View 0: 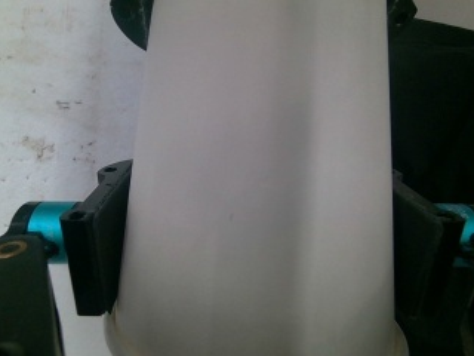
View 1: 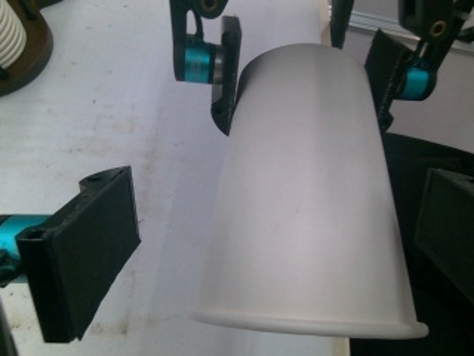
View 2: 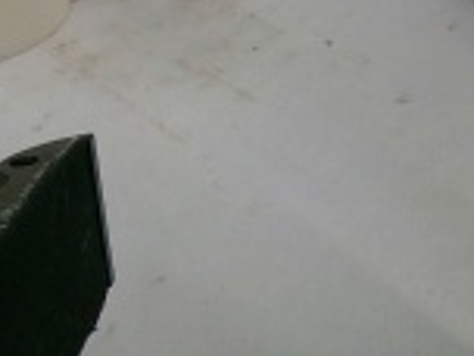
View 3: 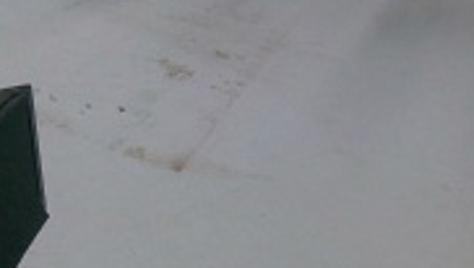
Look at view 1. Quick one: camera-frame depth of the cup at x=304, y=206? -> 0.07 metres
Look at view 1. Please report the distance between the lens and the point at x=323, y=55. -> 0.10 metres
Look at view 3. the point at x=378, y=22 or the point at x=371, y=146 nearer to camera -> the point at x=371, y=146
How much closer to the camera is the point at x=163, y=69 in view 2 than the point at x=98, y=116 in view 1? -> 0.07 metres
